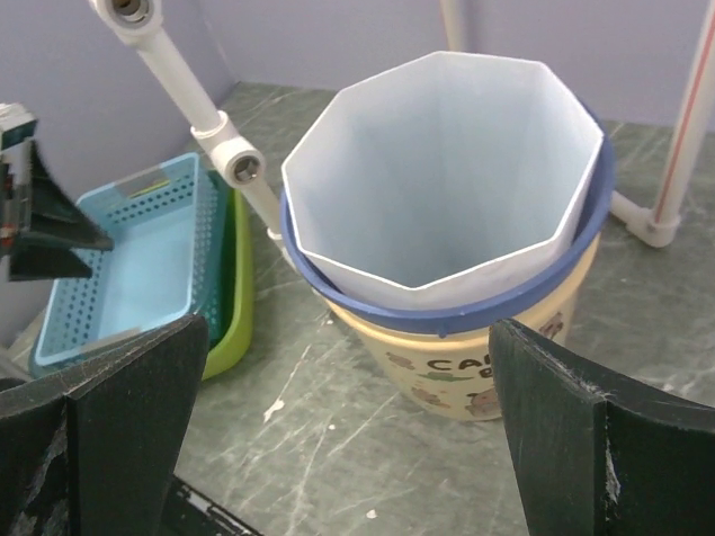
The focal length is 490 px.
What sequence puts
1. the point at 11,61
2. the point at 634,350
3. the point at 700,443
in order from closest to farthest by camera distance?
the point at 700,443
the point at 634,350
the point at 11,61

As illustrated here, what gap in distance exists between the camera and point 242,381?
651 millimetres

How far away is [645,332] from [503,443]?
202 millimetres

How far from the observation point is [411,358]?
38.3cm

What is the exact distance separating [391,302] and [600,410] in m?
0.237

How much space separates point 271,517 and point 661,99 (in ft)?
2.418

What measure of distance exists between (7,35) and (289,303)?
0.580 meters

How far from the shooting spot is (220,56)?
1061 millimetres

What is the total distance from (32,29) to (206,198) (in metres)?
0.402

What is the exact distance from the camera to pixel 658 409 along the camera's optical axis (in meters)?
0.073

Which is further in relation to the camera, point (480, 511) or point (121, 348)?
point (480, 511)

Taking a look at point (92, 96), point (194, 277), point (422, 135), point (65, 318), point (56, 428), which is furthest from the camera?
point (92, 96)

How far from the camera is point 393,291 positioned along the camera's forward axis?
296 mm

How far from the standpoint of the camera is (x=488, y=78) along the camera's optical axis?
0.390 metres

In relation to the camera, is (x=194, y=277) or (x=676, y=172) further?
(x=194, y=277)

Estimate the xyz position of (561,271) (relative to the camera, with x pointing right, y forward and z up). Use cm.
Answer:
(12.4, 29.4, -0.2)

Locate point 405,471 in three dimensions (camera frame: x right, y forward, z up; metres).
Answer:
(0.052, 0.527, -0.220)

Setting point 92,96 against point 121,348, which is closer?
point 121,348

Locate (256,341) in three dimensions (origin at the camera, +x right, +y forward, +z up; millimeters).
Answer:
(-140, 680, -102)

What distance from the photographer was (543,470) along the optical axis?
103 millimetres

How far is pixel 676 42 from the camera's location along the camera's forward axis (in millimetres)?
598

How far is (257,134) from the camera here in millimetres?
954

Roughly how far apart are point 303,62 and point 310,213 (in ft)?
2.219
